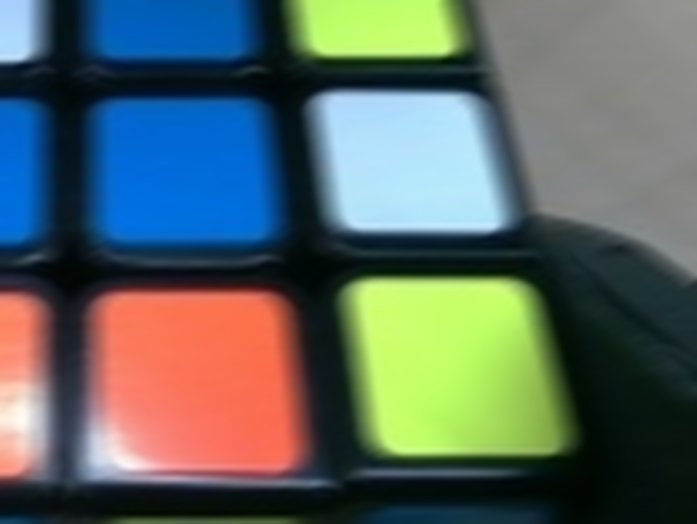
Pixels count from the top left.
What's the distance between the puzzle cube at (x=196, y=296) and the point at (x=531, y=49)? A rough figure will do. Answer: 0.13 meters
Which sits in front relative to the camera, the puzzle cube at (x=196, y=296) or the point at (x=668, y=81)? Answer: the puzzle cube at (x=196, y=296)
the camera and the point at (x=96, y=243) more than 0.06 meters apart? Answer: yes
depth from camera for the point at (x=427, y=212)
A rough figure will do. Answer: 0.09 meters
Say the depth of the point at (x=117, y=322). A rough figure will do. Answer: 0.08 meters
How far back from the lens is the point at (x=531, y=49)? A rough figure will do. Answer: 0.21 meters
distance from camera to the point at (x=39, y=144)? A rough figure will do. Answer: 0.09 meters
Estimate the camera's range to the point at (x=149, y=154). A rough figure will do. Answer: 0.09 meters
